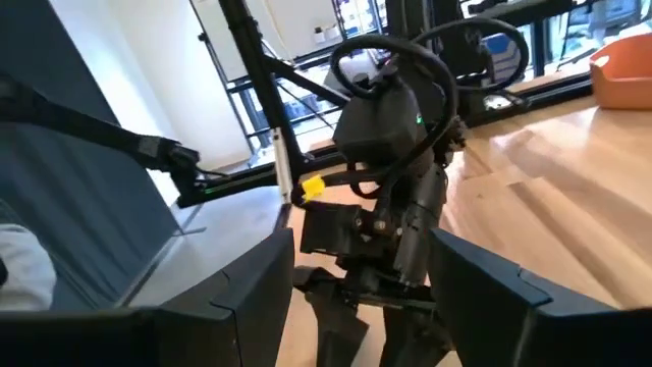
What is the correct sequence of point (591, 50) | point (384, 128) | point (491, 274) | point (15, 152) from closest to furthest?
point (491, 274), point (384, 128), point (15, 152), point (591, 50)

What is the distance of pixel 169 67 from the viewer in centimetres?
316.4

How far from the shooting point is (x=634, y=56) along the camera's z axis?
0.546 metres

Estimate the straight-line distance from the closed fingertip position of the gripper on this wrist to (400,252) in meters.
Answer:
0.135

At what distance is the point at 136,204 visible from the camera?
2.254 meters

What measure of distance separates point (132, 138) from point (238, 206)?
2.133m

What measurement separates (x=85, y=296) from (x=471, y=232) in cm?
212.1

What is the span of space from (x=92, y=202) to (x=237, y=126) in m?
1.704

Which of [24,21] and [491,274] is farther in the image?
[24,21]

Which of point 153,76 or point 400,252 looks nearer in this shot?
point 400,252

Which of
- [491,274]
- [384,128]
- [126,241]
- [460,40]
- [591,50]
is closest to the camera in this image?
[491,274]

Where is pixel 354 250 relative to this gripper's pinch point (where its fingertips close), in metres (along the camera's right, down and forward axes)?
(0.003, 0.023, 0.102)

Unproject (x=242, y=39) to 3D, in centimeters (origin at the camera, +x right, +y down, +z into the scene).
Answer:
(-15.3, -24.8, 56.4)

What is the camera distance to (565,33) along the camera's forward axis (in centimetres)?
296.1

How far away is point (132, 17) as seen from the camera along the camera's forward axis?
295.6 cm

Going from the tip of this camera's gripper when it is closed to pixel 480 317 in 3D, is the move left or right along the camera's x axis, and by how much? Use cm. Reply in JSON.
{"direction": "right", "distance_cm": 2.3}

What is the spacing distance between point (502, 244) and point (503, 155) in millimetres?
203

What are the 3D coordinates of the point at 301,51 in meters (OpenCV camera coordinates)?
(-0.289, -1.211, 3.013)

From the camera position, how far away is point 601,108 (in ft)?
1.740

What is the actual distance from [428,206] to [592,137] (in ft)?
1.188

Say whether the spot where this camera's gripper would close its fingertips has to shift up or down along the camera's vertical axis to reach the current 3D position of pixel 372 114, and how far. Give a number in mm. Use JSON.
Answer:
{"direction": "up", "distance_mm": 67}

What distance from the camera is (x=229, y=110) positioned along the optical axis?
335.3 centimetres

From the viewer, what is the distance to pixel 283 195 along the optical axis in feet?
1.929

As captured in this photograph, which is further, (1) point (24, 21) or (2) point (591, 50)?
(2) point (591, 50)

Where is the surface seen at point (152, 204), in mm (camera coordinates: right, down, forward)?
(-1313, 143, 2402)

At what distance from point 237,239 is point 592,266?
2175 mm

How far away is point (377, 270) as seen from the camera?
0.787 feet
